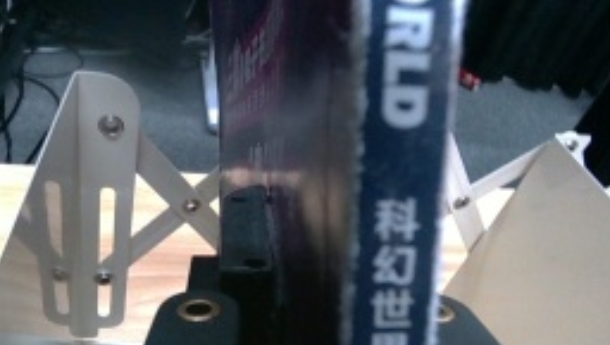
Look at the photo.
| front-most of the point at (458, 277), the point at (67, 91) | the point at (67, 91) |
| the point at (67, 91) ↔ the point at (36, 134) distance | 1.37 m |
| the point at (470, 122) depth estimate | 2.14 m |
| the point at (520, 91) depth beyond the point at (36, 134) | 1.16 m |
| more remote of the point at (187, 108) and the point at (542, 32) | the point at (542, 32) |
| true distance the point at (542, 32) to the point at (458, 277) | 2.42 m |
